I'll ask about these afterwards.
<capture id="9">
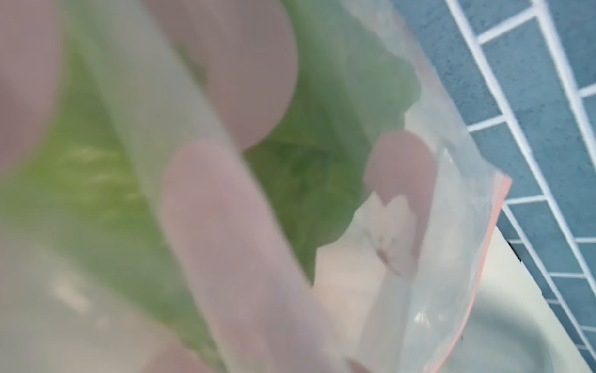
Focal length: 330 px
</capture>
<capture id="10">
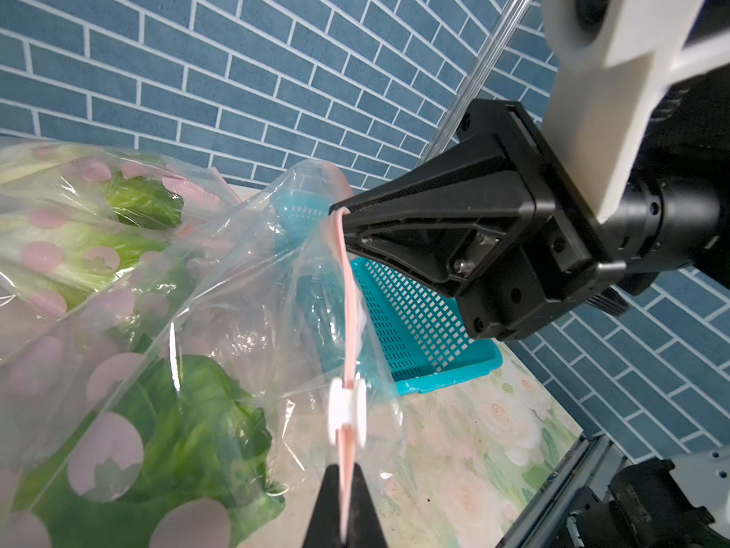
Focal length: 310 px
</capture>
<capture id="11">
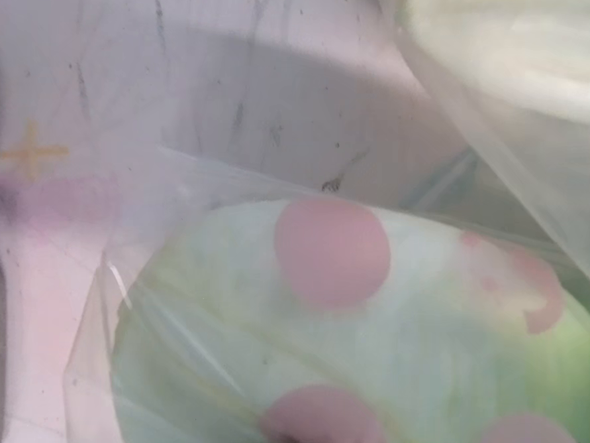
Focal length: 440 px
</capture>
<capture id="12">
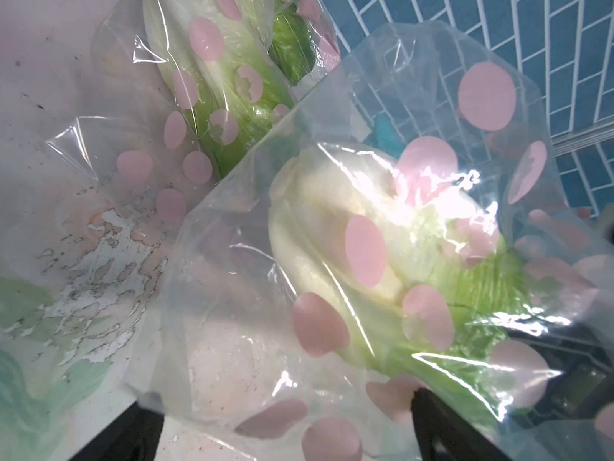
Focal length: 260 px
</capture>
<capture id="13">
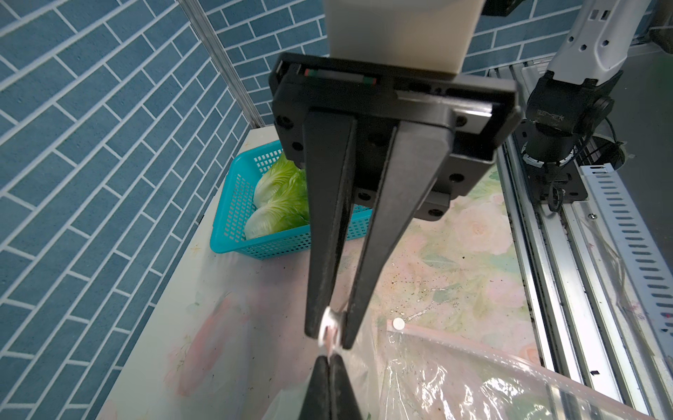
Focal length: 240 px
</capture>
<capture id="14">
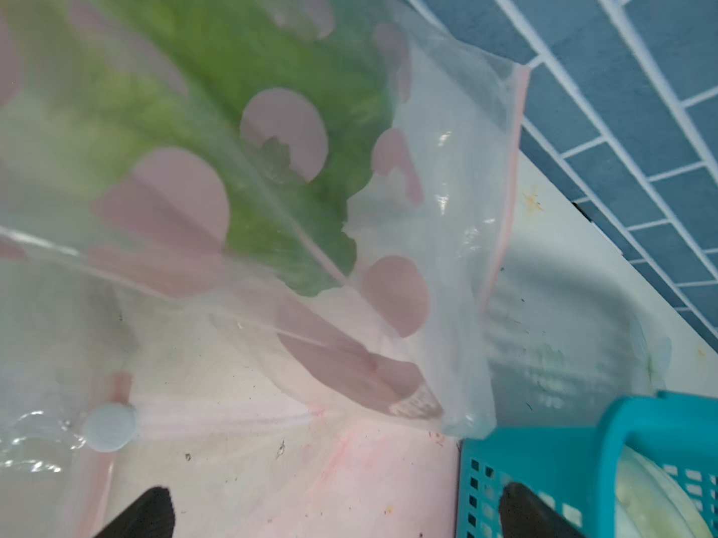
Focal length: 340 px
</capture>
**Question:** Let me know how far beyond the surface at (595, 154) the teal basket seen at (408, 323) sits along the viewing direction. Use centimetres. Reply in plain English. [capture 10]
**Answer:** It's 42.6 centimeters farther away.

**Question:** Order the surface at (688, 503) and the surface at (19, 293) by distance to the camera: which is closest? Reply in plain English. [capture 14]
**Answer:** That would be the surface at (19, 293).

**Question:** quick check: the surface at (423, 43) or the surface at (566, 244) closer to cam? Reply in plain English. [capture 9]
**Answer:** The surface at (423, 43), I think.

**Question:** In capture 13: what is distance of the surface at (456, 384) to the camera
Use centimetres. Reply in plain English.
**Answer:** Around 30.5 centimeters.

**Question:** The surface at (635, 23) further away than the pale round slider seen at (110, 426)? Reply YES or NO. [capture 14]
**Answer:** YES

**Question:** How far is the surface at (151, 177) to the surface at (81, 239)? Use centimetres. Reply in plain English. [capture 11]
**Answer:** Roughly 3.1 centimeters in a straight line.

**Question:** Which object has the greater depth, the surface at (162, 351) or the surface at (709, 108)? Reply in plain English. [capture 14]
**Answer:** It would be the surface at (709, 108).

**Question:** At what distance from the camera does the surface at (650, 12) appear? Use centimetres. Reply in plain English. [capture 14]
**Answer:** Looks like 21.8 centimeters.

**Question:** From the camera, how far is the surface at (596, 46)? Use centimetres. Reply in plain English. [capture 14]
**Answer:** The depth is 23.9 centimeters.

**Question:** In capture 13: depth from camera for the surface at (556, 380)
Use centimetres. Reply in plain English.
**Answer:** About 27.8 centimeters from the camera.

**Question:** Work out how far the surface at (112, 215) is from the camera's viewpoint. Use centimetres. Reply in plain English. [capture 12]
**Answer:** Maybe 18.4 centimeters.

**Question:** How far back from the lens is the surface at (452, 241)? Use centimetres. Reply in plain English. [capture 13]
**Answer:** Depth: 40.4 centimeters.

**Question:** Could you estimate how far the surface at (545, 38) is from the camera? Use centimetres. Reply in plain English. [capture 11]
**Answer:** The depth is 8.6 centimeters.

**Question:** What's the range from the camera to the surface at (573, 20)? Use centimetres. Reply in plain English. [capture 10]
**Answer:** The surface at (573, 20) sits about 9.4 centimeters away.

